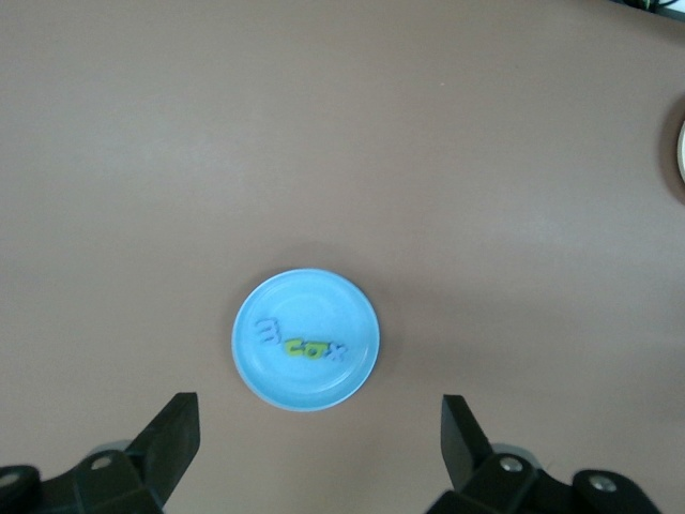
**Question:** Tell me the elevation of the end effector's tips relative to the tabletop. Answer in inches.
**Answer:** 16.6 in

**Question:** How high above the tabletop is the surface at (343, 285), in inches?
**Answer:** 0.7 in

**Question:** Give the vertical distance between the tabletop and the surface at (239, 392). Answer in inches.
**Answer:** 0.0 in

